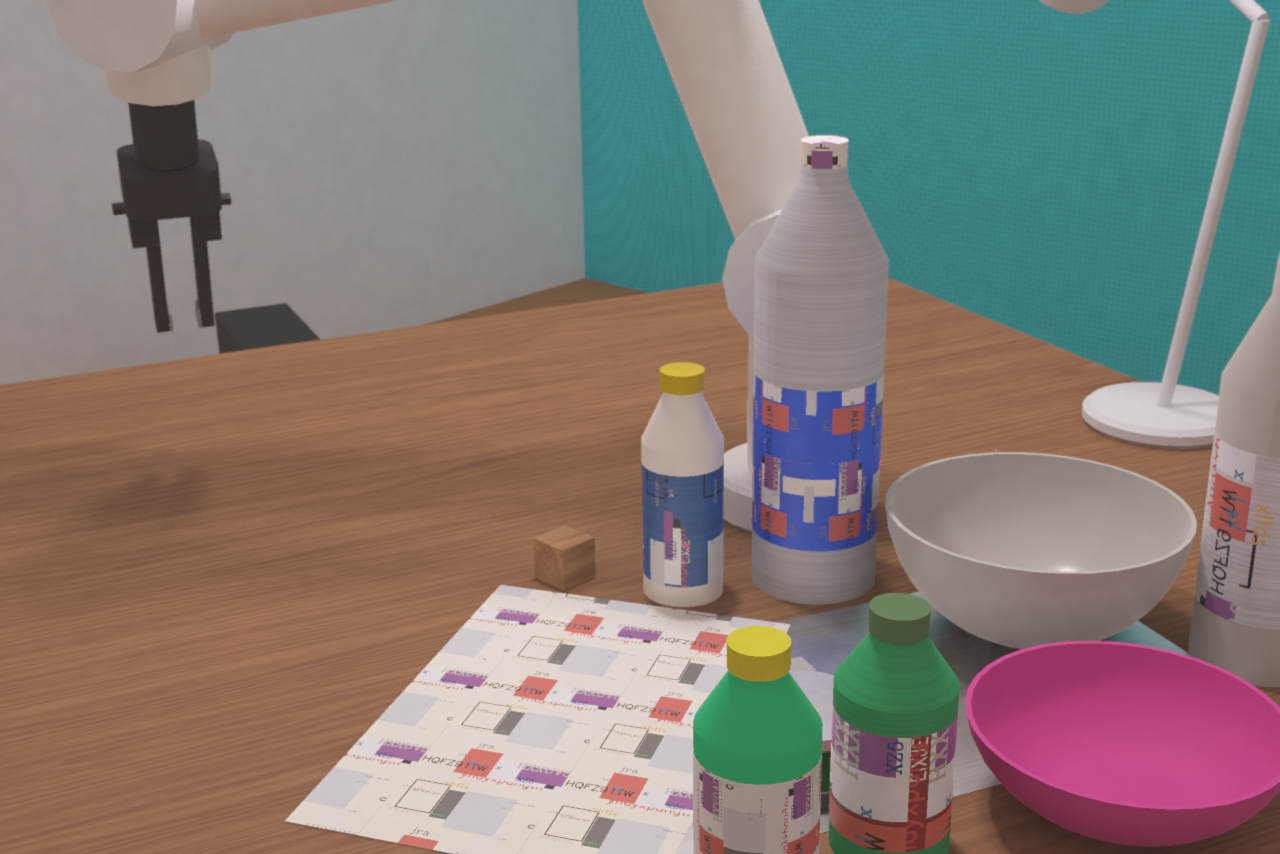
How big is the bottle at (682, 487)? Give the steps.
Real size ~ 16.9 cm
Endpoints: (682, 362), (682, 606)
Size in the image = 606 - 362 = 244 px
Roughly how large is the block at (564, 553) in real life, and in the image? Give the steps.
Real size ~ 4.6 cm
Endpoints: (563, 526), (566, 588)
Size in the image = sqrt((566 - 563)**2 + (588 - 526)**2) = 62 px
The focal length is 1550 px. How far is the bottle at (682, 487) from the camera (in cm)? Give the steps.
Distance = focal length * real size / size in the image = 1550 * 16.9 / 244 = 107.4 cm
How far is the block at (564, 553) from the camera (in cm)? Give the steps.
Distance = focal length * real size / size in the image = 1550 * 4.6 / 62 = 115.0 cm
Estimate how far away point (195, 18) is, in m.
1.09
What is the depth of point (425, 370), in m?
1.56
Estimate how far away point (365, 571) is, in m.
1.12
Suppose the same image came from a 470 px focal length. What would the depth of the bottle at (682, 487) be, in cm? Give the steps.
Distance = focal length * real size / size in the image = 470 * 16.9 / 244 = 32.6 cm
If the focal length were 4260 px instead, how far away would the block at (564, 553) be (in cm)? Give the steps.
Distance = focal length * real size / size in the image = 4260 * 4.6 / 62 = 316.1 cm
